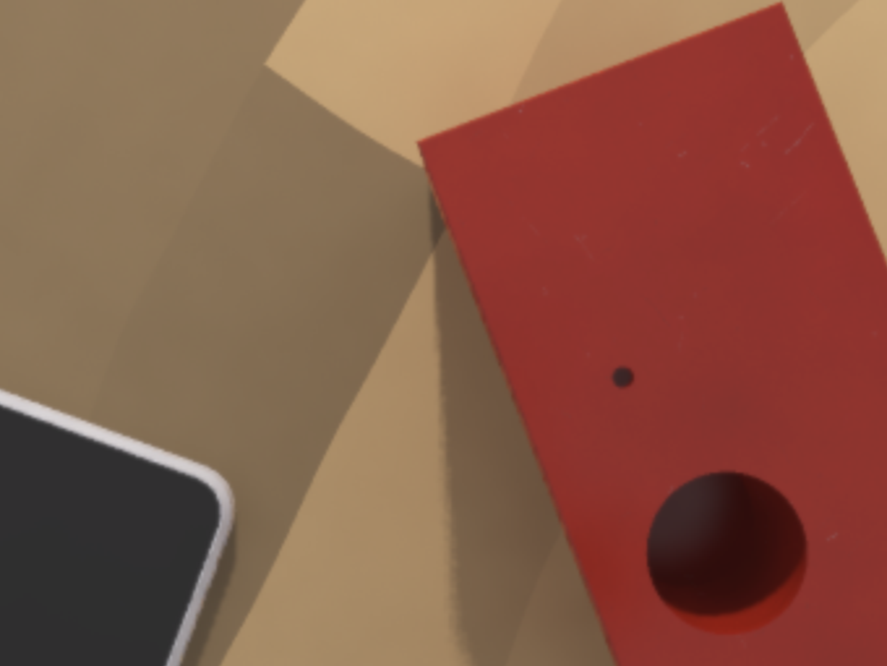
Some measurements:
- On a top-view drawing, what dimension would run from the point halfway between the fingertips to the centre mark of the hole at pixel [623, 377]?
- 4.0 cm
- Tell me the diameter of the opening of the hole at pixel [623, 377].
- 0.4 cm
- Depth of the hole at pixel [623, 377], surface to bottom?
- 0.5 cm
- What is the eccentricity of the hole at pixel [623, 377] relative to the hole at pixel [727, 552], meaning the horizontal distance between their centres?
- 3.8 cm
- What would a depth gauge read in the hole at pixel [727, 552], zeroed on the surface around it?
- 4.5 cm
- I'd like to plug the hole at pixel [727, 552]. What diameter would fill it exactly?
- 3.0 cm
